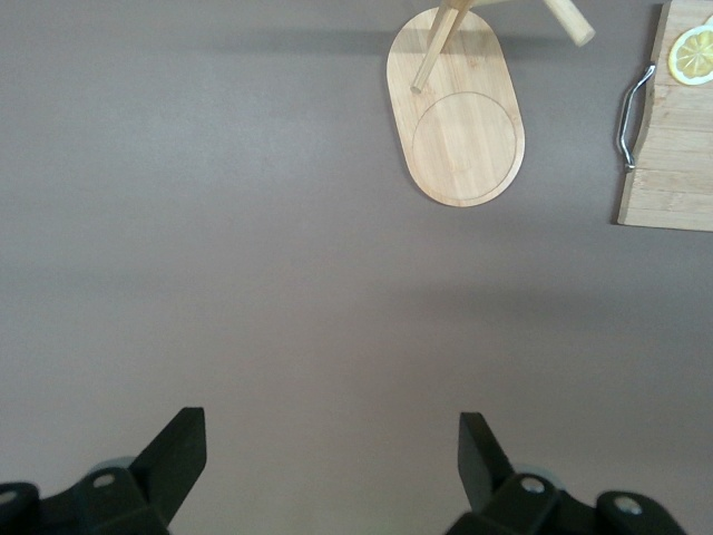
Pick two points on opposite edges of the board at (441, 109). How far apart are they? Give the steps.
Actual size: about 13.5 cm
Endpoints: (396, 121), (514, 92)
Size in pixels = sqrt((514 - 396)^2 + (121 - 92)^2) = 122 px
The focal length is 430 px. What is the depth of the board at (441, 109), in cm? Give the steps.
Distance from the camera = focal length * actual size / size in pixels = 430 * 13.5 / 122 = 47.6 cm
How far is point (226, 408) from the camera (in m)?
0.59
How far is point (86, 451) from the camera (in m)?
0.61
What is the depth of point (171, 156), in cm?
51.6
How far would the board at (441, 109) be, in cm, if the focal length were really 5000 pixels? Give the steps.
Distance from the camera = focal length * actual size / size in pixels = 5000 * 13.5 / 122 = 553.3 cm
